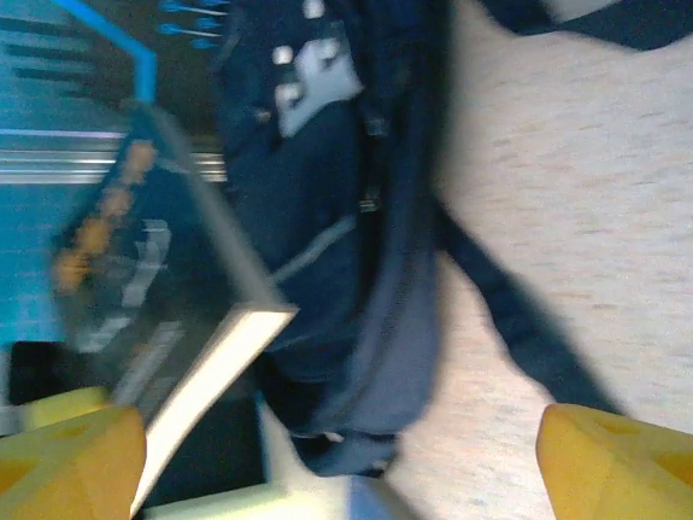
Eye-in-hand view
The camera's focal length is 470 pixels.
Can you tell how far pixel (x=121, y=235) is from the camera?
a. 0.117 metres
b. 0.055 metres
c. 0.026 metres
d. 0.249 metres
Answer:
d. 0.249 metres
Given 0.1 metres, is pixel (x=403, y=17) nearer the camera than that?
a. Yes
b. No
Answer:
b. No
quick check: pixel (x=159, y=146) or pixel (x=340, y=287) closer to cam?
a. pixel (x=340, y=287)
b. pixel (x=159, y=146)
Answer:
b. pixel (x=159, y=146)
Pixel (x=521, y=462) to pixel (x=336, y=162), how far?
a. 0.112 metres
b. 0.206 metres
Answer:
b. 0.206 metres
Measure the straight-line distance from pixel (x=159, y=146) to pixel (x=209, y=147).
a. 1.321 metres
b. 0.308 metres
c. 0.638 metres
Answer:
c. 0.638 metres
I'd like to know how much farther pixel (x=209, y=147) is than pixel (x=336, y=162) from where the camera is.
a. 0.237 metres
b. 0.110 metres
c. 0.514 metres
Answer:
c. 0.514 metres
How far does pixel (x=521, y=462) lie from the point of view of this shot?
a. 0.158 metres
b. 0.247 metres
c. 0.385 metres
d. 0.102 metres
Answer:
b. 0.247 metres
